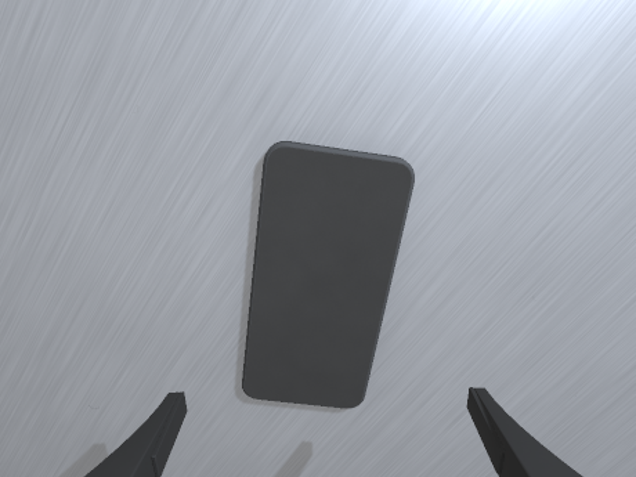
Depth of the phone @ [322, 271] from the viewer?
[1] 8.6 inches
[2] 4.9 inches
1
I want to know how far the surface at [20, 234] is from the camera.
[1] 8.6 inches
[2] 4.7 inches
1
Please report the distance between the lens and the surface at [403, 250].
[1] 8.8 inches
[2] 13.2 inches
1
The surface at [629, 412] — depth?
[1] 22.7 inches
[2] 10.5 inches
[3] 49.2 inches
2
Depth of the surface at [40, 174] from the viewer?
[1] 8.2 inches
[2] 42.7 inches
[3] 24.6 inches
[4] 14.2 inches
1
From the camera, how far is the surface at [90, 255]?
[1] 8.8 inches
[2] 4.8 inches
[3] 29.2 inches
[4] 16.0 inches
1
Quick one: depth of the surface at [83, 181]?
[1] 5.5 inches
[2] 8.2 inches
2
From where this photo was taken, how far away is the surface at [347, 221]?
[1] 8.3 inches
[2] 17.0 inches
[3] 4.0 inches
1
